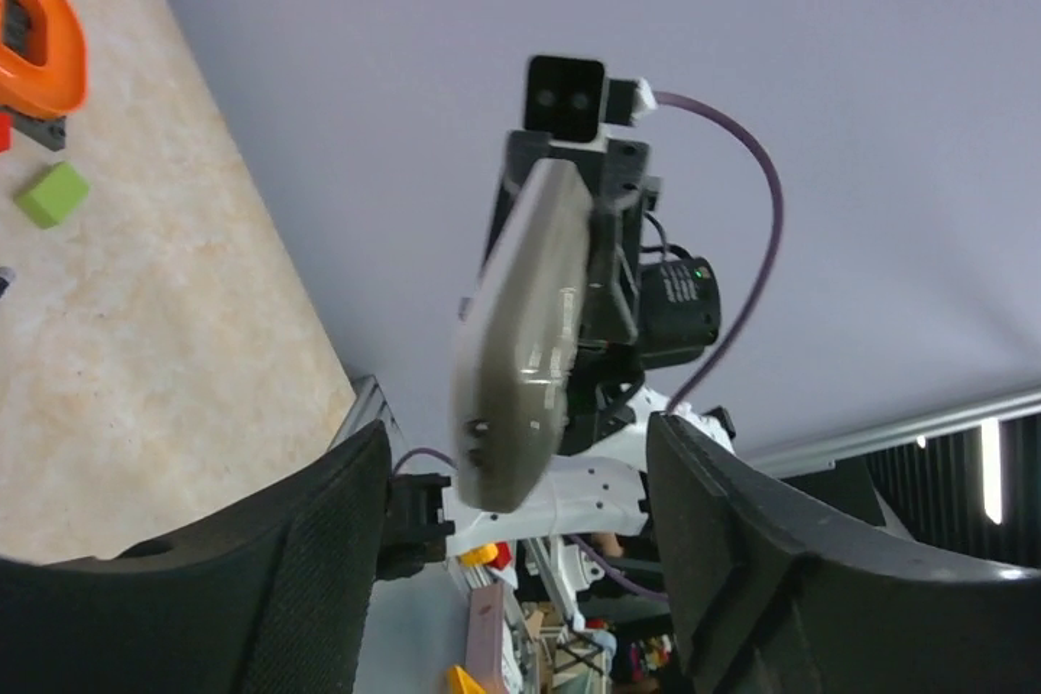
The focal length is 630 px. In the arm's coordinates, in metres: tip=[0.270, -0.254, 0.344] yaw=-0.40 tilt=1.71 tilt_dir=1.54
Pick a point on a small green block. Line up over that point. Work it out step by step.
Small green block: at (49, 201)
Going straight down, the gripper lands: left of the image
Gap right in the image: about -0.099 m (as if seen from straight overhead; perspective puts the point's pixel right of the landing spot)
Gap up in the image: about 0.296 m
Image right, in the arm's axes = (cos(yaw), sin(yaw)) = (cos(-0.40), sin(-0.40)) = (0.921, -0.389)
Image up, in the arm's axes = (-sin(yaw), cos(yaw)) = (0.389, 0.921)
Move = gap right * image right + gap up * image up = -0.099 * (0.921, -0.389) + 0.296 * (0.389, 0.921) = (0.024, 0.311) m
Target = tip + move = (0.270, -0.254) + (0.024, 0.311) = (0.294, 0.057) m
Distance to move = sqrt(0.024^2 + 0.311^2) = 0.312 m
Already lined up (within 0.02 m)? 0.312 >= 0.02, so no
